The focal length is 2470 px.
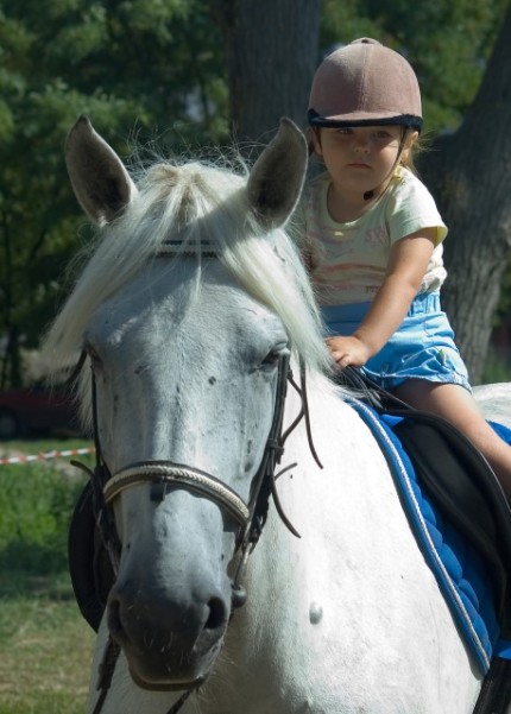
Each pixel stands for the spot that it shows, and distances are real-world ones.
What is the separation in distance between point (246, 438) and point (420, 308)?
2.15 metres

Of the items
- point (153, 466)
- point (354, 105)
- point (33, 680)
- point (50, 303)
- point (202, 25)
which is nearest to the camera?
point (153, 466)

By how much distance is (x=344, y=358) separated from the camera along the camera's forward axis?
573 cm

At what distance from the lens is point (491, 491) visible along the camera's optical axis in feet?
20.1

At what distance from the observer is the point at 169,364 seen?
15.0 ft

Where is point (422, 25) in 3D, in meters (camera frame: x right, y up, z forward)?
(2.96, 5.88, 43.81)

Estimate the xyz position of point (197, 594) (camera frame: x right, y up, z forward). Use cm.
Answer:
(-10, -41, 425)

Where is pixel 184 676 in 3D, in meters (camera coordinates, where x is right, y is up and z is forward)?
(-0.13, -0.57, 4.40)

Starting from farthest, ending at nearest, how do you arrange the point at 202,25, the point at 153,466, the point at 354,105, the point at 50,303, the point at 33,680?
the point at 50,303 → the point at 202,25 → the point at 33,680 → the point at 354,105 → the point at 153,466

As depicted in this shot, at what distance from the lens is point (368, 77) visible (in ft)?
21.0

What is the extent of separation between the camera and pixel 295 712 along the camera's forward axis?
16.7 feet

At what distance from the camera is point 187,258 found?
4.98 m

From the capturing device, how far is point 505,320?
73023mm

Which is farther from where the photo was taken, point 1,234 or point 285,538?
point 1,234

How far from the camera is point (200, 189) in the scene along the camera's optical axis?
200 inches

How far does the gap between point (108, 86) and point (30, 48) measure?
271 centimetres

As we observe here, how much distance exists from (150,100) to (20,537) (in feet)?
65.0

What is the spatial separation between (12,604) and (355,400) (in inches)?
376

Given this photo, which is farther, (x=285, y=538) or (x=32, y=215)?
(x=32, y=215)

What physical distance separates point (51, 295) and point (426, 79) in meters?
8.70

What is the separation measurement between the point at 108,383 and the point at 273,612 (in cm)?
66

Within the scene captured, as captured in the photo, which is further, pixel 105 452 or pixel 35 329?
pixel 35 329

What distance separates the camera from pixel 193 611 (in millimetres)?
4254
